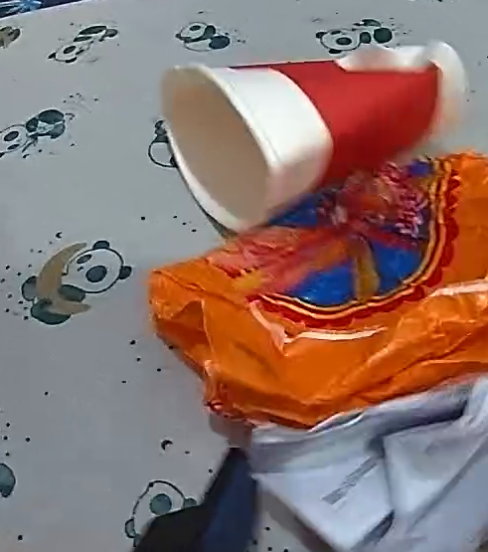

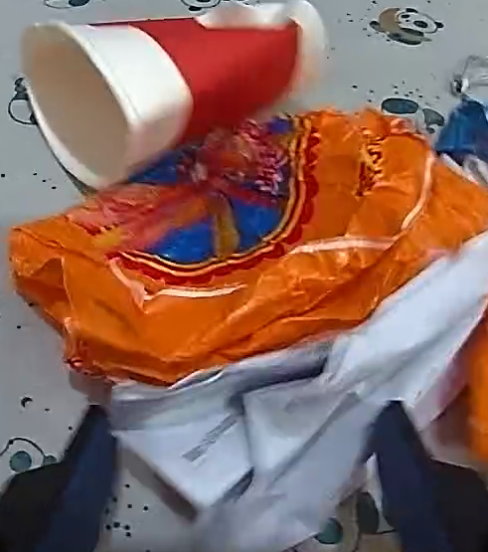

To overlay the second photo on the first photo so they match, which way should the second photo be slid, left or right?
Right

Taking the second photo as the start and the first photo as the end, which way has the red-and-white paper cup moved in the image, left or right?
Right

